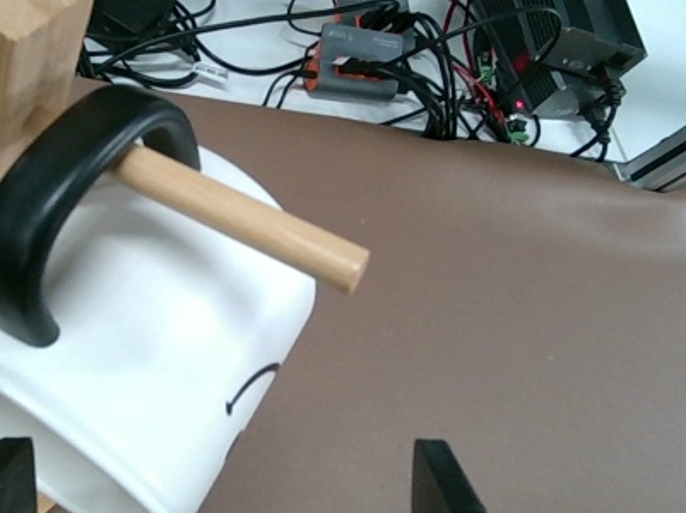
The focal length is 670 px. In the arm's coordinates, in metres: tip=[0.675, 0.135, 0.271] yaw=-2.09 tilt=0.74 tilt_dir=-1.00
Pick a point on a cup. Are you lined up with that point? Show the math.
Cup: pixel (110, 330)
Going straight down, the gripper lands at: (217, 480)
Offset right in the image ≈ -0.035 m
Offset up in the image ≈ 0.027 m
Image right, in the arm's axes = (cos(yaw), sin(yaw)) = (cos(-2.09), sin(-2.09)) = (-0.496, -0.868)
Image up, in the arm's axes = (-sin(yaw), cos(yaw)) = (0.868, -0.496)
Move = offset right · image right + offset up · image up = -0.035 · (-0.496, -0.868) + 0.027 · (0.868, -0.496) = (0.041, 0.017) m
New position = tip + move = (0.675, 0.135) + (0.041, 0.017) = (0.716, 0.152) m
Length of the move = √(0.041² + 0.017²) = 0.044 m
Lined up (within 0.02 m)? 0.044 ≥ 0.02, so no
